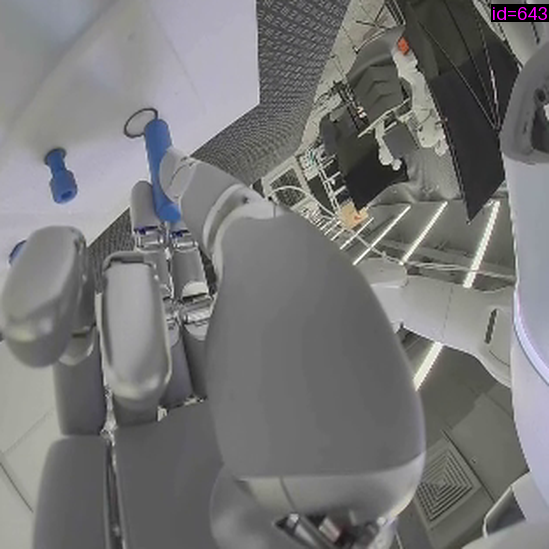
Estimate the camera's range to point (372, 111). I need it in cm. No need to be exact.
134
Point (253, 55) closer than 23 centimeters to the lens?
Yep
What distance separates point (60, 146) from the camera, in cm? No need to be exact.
8
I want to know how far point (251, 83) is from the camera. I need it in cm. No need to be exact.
16
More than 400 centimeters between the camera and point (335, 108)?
Nope
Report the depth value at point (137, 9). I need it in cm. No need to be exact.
6
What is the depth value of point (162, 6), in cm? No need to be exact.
6
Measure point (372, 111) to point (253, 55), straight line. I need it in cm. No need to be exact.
155
